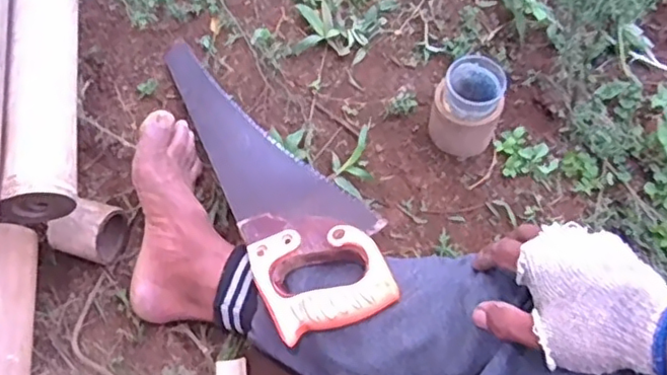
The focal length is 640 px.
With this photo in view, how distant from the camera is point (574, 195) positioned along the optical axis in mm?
758

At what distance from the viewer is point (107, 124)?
775 millimetres

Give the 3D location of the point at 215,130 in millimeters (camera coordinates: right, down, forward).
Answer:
(-134, -65, 720)

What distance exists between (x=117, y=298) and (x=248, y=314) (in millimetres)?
163

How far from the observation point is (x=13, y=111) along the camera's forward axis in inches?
23.04

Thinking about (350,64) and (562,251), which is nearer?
(562,251)

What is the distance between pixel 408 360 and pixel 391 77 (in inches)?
16.41

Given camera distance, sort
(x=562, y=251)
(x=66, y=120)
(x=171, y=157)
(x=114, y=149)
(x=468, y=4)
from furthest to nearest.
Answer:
(x=468, y=4) → (x=114, y=149) → (x=171, y=157) → (x=66, y=120) → (x=562, y=251)

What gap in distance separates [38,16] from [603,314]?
22.66 inches

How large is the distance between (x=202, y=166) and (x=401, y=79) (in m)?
0.283

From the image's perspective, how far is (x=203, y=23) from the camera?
83.9 centimetres

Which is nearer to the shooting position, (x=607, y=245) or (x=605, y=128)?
(x=607, y=245)

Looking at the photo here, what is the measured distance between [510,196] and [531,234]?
0.248 m

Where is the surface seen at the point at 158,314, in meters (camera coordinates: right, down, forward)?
(-0.179, 0.130, 0.651)

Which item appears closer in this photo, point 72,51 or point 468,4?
point 72,51

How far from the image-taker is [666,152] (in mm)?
754

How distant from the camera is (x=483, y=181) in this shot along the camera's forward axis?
77.3 cm

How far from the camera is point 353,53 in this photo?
0.839 meters

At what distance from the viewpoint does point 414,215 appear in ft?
2.456

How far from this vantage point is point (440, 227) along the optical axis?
0.740 metres

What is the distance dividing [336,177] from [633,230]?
35.0cm

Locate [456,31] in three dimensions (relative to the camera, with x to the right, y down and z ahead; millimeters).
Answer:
(164, -207, 849)

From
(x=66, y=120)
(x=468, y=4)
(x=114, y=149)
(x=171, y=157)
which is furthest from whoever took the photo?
(x=468, y=4)
